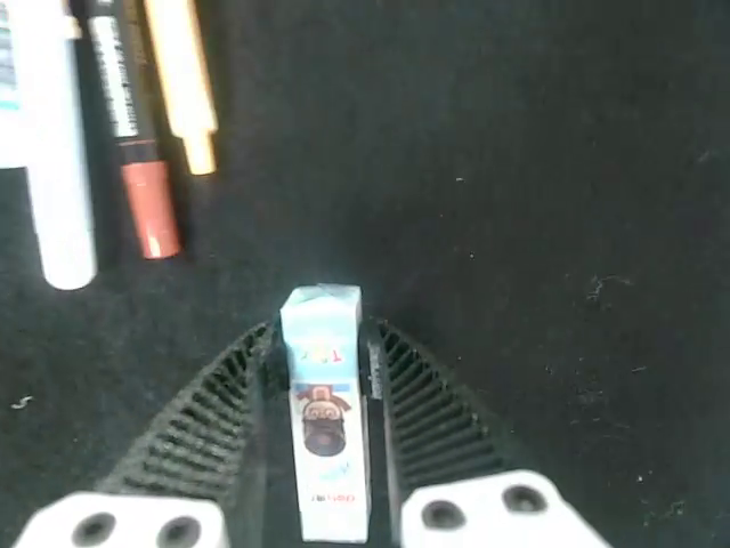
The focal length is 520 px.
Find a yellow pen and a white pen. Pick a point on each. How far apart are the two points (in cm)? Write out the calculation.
Yellow pen: pixel (181, 81), depth ≈ 13.2 cm
White pen: pixel (56, 170), depth ≈ 12.5 cm
Difference across the image ≈ 3.7 cm
Depth difference = 13.2 − 12.5 = 0.7 cm
Straight-line distance = √(difference across the image² + depth difference²) = √(3.7² + 0.7²) = 3.8 cm
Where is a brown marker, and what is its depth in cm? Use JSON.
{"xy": [129, 127], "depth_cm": 12.9}
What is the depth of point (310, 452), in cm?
12.9
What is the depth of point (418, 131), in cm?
14.9
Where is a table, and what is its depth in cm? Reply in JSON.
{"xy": [548, 170], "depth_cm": 15.5}
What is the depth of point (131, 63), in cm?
12.9
